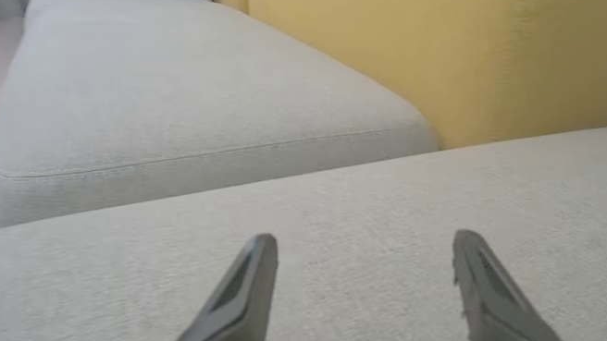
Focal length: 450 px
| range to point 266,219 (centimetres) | 30 |
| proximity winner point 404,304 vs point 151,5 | point 404,304 |
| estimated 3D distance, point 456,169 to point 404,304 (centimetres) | 19 |
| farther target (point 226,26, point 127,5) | point 127,5 |
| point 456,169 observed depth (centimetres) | 38 |
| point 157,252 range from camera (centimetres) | 27 |
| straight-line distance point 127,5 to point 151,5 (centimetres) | 6 |
